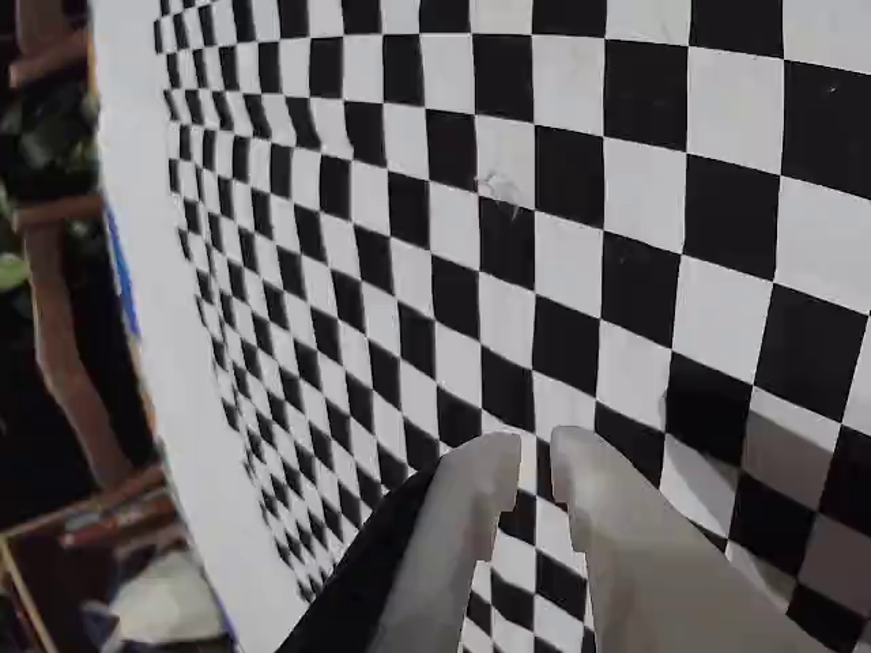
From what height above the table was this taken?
About 11.5 centimetres.
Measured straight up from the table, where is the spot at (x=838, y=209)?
About 0.0 centimetres.
